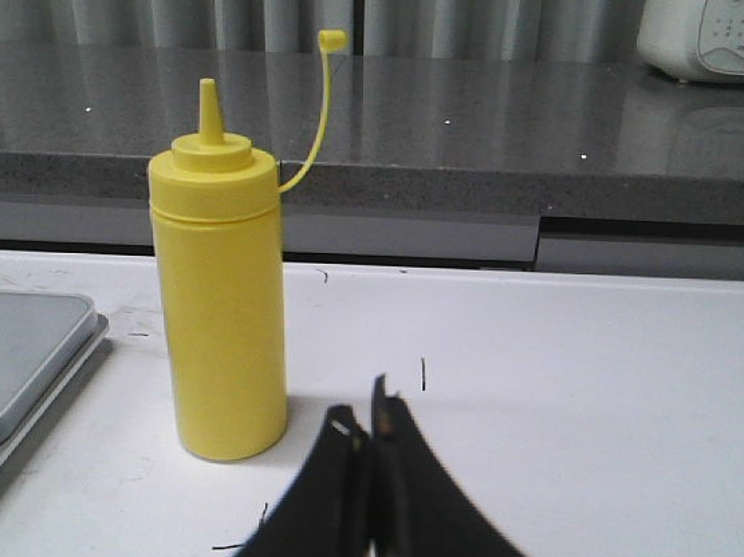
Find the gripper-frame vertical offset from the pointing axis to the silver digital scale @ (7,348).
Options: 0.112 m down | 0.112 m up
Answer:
0.112 m down
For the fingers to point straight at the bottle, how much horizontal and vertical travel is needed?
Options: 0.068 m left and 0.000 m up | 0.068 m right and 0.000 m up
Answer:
0.068 m left and 0.000 m up
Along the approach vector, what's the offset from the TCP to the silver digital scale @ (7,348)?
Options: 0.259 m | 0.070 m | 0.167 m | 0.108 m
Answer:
0.259 m
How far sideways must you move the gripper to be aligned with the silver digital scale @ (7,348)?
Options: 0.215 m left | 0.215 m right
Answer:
0.215 m left
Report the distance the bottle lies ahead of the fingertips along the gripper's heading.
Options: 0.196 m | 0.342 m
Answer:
0.196 m
